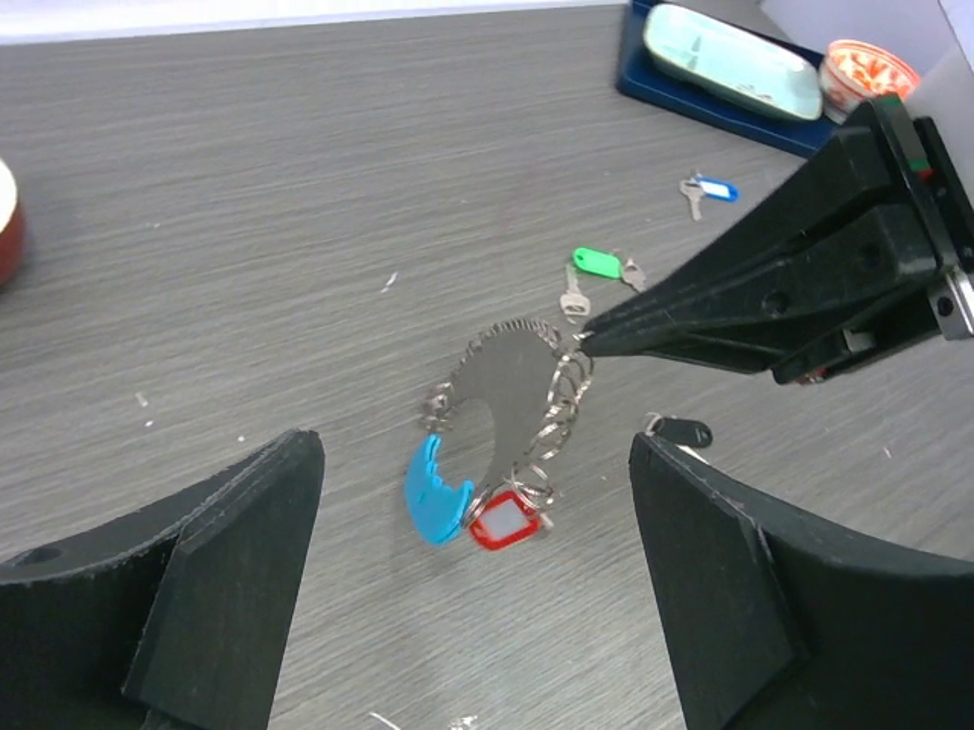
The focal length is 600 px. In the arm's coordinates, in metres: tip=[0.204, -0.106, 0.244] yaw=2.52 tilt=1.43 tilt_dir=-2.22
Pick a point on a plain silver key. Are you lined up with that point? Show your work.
Plain silver key: pixel (576, 304)
Spot straight below the gripper: (399, 605)
Offset right in the image ≈ 0.125 m
Offset up in the image ≈ 0.230 m
Image right, in the arm's axes = (cos(yaw), sin(yaw)) = (cos(2.52), sin(2.52)) = (-0.813, 0.582)
Image up, in the arm's axes = (-sin(yaw), cos(yaw)) = (-0.582, -0.813)
Move = offset right * image right + offset up * image up = 0.125 * (-0.813, 0.582) + 0.230 * (-0.582, -0.813) = (-0.235, -0.114) m
New position = tip + move = (0.204, -0.106) + (-0.235, -0.114) = (-0.031, -0.220) m
Length of the move = sqrt((-0.235)^2 + (-0.114)^2) = 0.261 m
Lined up (within 0.02 m)? 0.261 >= 0.02, so no
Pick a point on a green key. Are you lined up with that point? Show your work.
Green key: pixel (594, 262)
Spot straight below the gripper: (399, 605)
Offset right in the image ≈ 0.144 m
Offset up in the image ≈ 0.274 m
Image right, in the arm's axes = (cos(yaw), sin(yaw)) = (cos(2.52), sin(2.52)) = (-0.813, 0.582)
Image up, in the arm's axes = (-sin(yaw), cos(yaw)) = (-0.582, -0.813)
Move = offset right * image right + offset up * image up = 0.144 * (-0.813, 0.582) + 0.274 * (-0.582, -0.813) = (-0.277, -0.139) m
New position = tip + move = (0.204, -0.106) + (-0.277, -0.139) = (-0.073, -0.245) m
Length of the move = sqrt((-0.277)^2 + (-0.139)^2) = 0.310 m
Lined up (within 0.02 m)? 0.310 >= 0.02, so no
